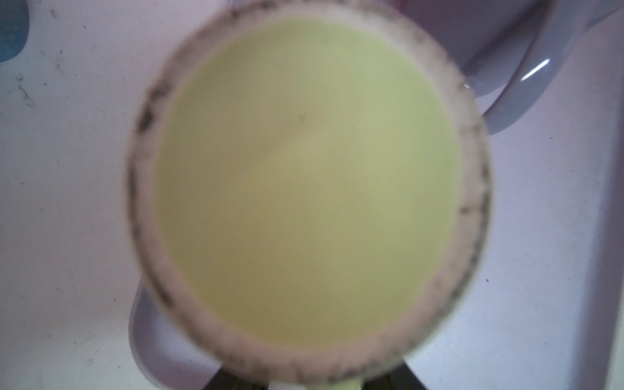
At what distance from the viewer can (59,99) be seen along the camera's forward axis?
137mm

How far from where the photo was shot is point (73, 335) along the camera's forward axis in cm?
12.8

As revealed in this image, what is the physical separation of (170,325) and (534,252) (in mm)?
228

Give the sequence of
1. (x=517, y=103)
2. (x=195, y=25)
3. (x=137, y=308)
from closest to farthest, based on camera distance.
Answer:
(x=517, y=103) < (x=137, y=308) < (x=195, y=25)

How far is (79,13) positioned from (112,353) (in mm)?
200

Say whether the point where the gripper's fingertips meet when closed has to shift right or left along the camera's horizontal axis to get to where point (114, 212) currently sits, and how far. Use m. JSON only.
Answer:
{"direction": "left", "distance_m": 0.121}

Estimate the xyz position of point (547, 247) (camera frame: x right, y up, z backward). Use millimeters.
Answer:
(149, -33, -139)

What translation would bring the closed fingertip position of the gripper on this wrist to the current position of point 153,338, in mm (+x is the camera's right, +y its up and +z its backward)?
(-91, -27, -30)

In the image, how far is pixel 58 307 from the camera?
128mm

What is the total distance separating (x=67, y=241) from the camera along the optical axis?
0.131m

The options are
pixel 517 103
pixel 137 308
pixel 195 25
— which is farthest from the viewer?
pixel 195 25

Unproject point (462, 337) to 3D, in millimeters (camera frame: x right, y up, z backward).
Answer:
(91, -84, -134)

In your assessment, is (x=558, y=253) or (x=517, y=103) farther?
(x=558, y=253)

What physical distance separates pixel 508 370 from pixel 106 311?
0.245 m

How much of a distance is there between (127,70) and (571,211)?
0.299 meters

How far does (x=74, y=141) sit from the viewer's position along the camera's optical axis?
0.443 ft

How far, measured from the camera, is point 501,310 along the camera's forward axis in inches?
5.34

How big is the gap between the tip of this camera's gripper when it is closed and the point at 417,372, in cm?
8.9

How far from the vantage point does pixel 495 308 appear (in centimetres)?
13.5

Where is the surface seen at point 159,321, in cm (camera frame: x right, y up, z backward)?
(-9.1, -7.1, -12.7)

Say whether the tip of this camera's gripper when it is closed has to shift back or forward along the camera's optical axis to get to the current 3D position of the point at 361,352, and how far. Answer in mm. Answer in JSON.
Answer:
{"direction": "back", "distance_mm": 53}

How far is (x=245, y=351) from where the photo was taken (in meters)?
0.038

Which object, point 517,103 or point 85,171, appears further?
point 85,171

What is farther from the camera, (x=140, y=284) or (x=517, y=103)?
(x=140, y=284)

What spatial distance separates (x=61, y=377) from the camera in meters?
0.126

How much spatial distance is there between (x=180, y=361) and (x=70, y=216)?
0.344 feet
